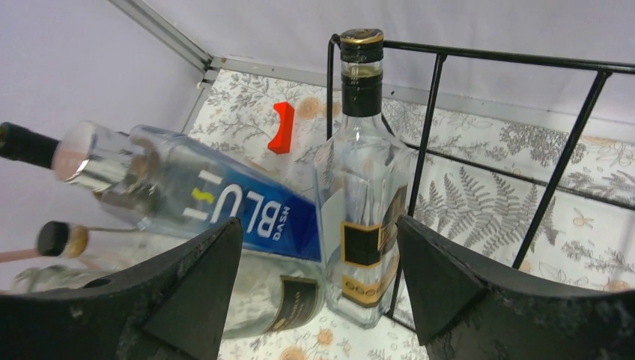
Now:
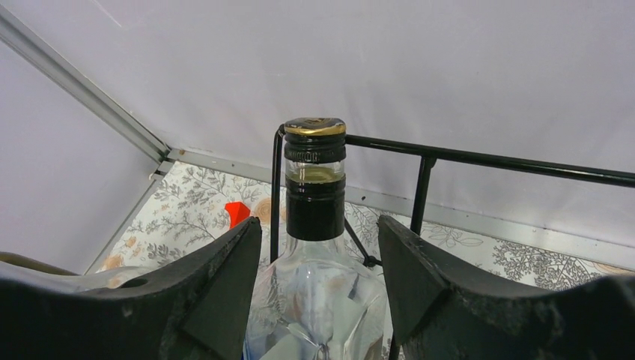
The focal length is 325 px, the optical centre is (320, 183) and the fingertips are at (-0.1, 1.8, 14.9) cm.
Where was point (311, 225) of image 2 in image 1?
[359, 108]
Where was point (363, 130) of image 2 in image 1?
[394, 31]
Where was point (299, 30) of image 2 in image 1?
out of view
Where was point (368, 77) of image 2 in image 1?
out of view
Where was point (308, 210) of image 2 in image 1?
[357, 97]
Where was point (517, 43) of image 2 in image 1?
out of view
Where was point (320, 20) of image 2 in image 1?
out of view
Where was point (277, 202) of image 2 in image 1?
[330, 96]
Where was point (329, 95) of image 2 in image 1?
[365, 3]
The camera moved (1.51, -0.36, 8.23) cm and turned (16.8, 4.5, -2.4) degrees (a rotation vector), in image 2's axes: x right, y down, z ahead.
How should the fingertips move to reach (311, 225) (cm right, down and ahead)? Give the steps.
Match in image 1: (359, 108)
Lens distortion: small
Without the rotation = (359, 108) rotated by (-16.8, -4.5, 2.4) degrees = (334, 206)
Shift in x = 334 - 311 = 23 px
Pixels from centre = 334 - 320 = 14 px
Depth = (focal length × move right - pixels from centre × move ahead) / shift = (325 × 1.51 - 14 × 8.23) / 23 = (490.75 - 115.22) / 23 = 375.53 / 23 = 16.3 cm
Right of the camera = (x - centre x) × depth / focal length = (311 - 320) × 16.3 / 325 = -0.5 cm
Down from the camera = (y - centre y) × depth / focal length = (225 - 183) × 16.3 / 325 = 2.1 cm
From the fingertips = (right, down, depth) - fingertips = (-0.5, 2.1, 16.3) - (-0.1, 1.8, 14.9) = (-0.4, 0.3, 1.4) cm
Between the fingers? maybe
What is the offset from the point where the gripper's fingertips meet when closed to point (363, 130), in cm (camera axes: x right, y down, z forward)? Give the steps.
Match in image 1: (394, 31)
Lens distortion: small
Without the rotation = (394, 31) rotated by (-16.8, -4.5, 2.4) degrees = (366, 139)
Shift in y = 139 - 130 = 9 px, too small to triangulate
Depth ≈ 29.8 cm
Right of the camera = (x - centre x) × depth / focal length = (363 - 320) × 29.8 / 325 = 3.9 cm
Down from the camera = (y - centre y) × depth / focal length = (130 - 183) × 29.8 / 325 = -4.9 cm
From the fingertips = (right, down, depth) - fingertips = (3.9, -4.9, 29.8) - (-0.1, 1.8, 14.9) = (4.0, -6.7, 14.9) cm
Between the fingers? no
